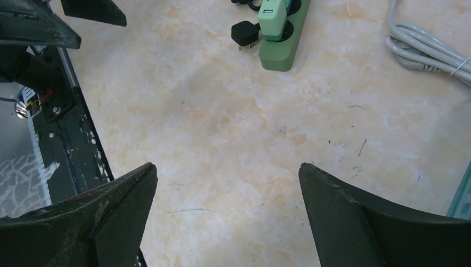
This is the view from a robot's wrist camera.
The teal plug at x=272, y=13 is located 234 millimeters from the end effector's fingertips.
